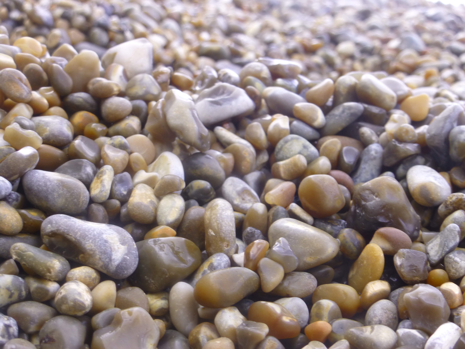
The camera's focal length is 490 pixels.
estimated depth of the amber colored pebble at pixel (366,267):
21.5 centimetres
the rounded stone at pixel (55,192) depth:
21.3 centimetres
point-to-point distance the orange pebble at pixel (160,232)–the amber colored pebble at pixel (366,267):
9.3 centimetres
